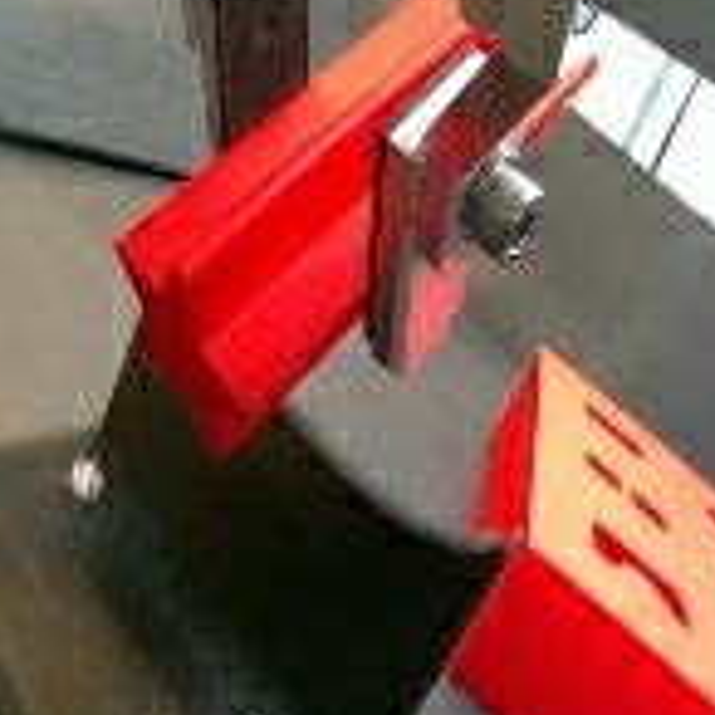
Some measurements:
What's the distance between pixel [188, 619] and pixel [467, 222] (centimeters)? 12.7 cm
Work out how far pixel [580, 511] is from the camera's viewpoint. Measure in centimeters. 30.4 cm
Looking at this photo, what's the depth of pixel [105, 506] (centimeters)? 21.7 cm
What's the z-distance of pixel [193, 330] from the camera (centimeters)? 12.4 cm
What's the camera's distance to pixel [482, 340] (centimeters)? 61.0 cm
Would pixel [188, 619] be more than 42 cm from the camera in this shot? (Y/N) N
